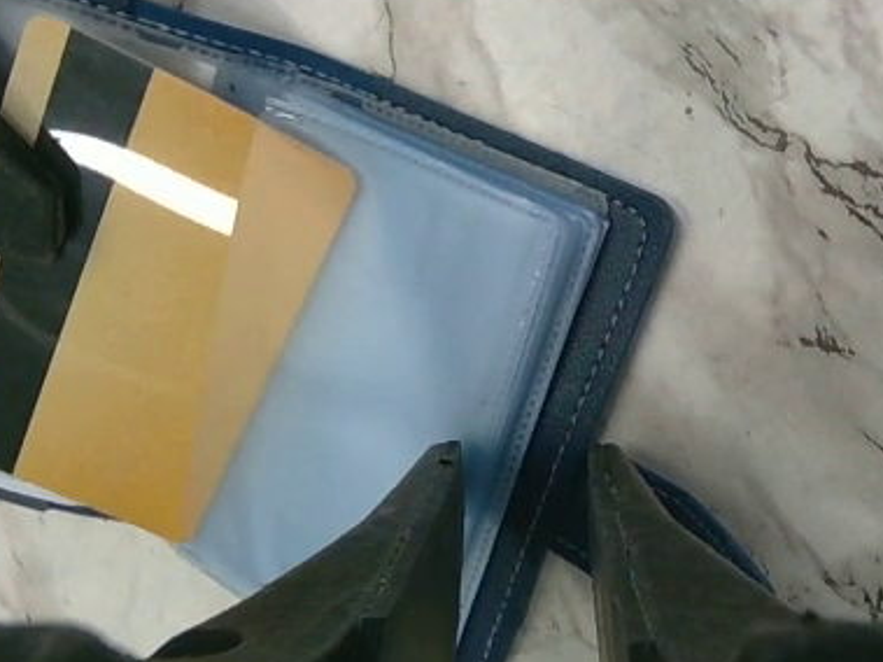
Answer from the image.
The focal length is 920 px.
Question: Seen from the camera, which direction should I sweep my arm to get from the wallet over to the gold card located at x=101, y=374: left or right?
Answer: left

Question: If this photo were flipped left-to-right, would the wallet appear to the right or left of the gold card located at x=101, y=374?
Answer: left

